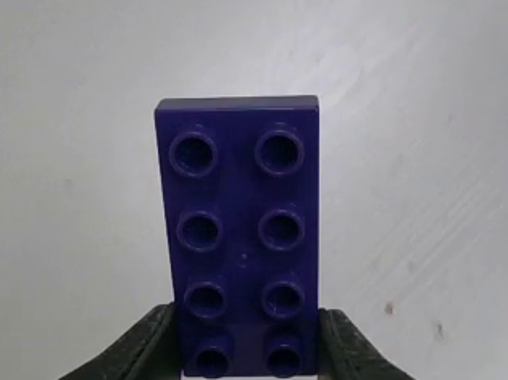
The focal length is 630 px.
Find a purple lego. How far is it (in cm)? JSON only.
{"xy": [237, 155], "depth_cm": 12.1}
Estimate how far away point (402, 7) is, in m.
0.327
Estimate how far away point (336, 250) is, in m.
0.307
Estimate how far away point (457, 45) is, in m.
0.325
